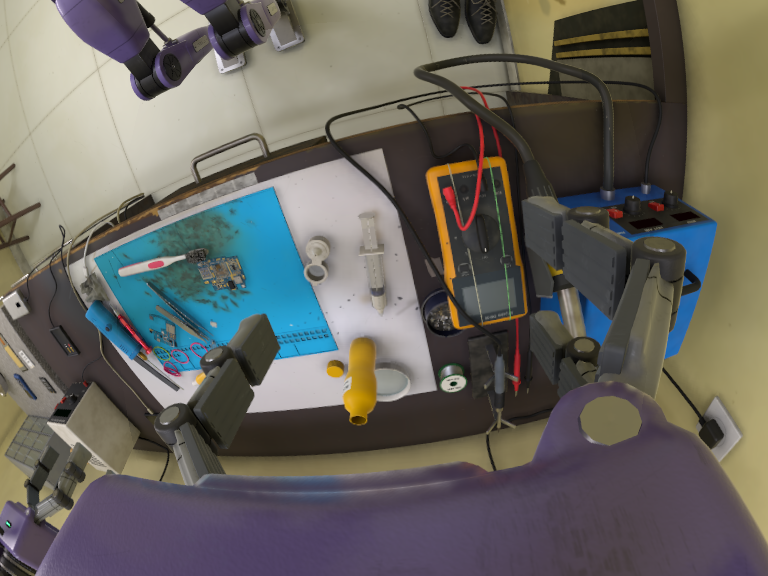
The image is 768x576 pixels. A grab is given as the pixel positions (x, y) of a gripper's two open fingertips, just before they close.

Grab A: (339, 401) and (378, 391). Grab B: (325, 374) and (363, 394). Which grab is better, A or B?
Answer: A

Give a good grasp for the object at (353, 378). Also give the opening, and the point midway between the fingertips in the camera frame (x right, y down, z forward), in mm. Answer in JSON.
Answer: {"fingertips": [[335, 396], [385, 396]], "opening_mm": 62, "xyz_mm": [-30, 136, 412]}

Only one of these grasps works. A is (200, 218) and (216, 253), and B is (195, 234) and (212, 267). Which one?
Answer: B

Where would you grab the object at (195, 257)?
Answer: [[193, 240], [204, 265]]

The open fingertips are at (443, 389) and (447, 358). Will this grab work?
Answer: Yes

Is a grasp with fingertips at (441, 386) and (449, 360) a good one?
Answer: Yes

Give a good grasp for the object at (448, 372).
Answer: [[432, 378], [470, 369]]

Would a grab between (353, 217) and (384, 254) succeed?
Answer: No

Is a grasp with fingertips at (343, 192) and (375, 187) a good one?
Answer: No

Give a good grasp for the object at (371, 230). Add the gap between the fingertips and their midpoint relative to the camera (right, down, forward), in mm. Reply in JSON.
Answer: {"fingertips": [[354, 232], [384, 229]], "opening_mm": 36, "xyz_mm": [-17, -68, 399]}

